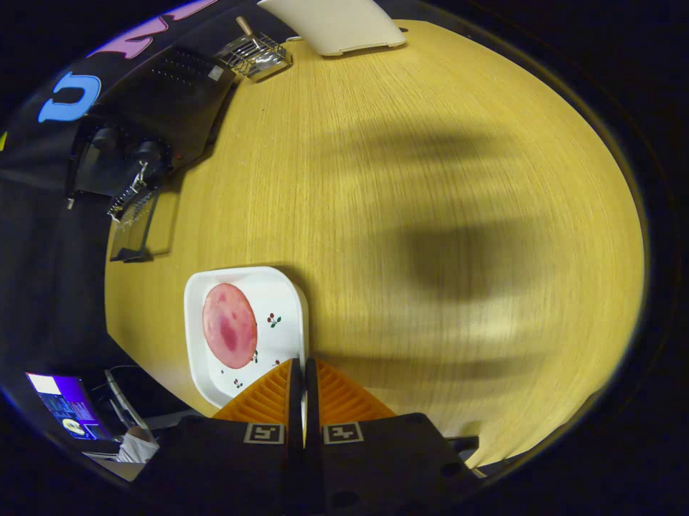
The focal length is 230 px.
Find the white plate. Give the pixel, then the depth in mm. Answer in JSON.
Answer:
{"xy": [280, 290], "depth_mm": 171}

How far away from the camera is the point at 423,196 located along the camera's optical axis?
0.143 m

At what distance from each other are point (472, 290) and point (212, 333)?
230 millimetres

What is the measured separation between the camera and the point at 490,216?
126mm

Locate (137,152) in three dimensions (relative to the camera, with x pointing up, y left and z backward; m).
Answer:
(0.152, 0.234, -0.166)

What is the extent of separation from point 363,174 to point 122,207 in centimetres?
45.6

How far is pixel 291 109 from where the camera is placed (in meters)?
0.197

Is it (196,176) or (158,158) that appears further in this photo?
(196,176)

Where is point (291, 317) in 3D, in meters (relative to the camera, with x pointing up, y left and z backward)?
(-0.050, 0.038, -0.163)

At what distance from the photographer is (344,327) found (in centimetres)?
15.8

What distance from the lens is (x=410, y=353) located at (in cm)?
13.9

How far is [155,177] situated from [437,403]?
422mm

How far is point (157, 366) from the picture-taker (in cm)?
27.6

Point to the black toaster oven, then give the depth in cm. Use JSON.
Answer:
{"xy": [158, 122], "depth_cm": 15.5}

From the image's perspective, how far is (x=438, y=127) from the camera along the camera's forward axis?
13.9 centimetres

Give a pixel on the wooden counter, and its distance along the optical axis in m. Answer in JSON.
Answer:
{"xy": [417, 178], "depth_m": 0.145}

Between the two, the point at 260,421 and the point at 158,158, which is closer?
the point at 260,421

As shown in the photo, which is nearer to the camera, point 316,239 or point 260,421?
point 260,421

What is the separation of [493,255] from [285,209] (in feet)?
0.519

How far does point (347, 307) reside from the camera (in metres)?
0.158
